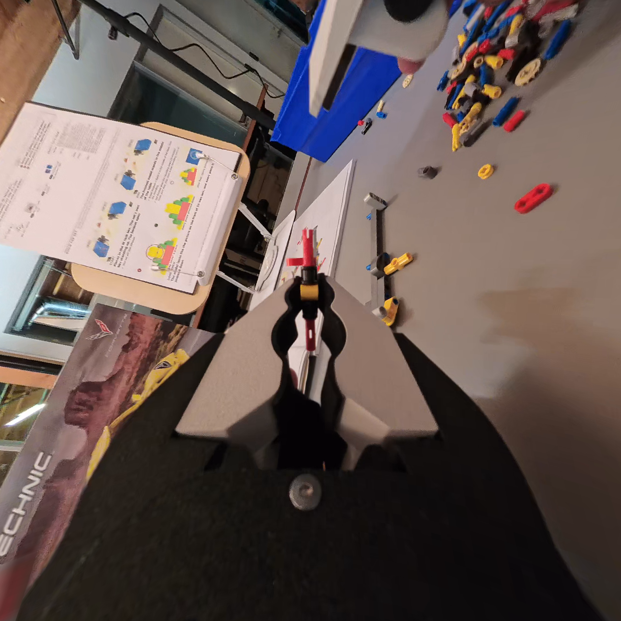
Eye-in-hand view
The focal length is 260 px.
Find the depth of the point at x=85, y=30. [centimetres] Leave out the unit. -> 319.1
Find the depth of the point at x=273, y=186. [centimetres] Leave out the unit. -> 392.4
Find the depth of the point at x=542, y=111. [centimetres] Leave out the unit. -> 14.5
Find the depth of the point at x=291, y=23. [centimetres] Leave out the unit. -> 441.6
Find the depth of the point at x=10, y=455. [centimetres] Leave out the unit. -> 307.5
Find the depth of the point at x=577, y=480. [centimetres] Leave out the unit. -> 9.2
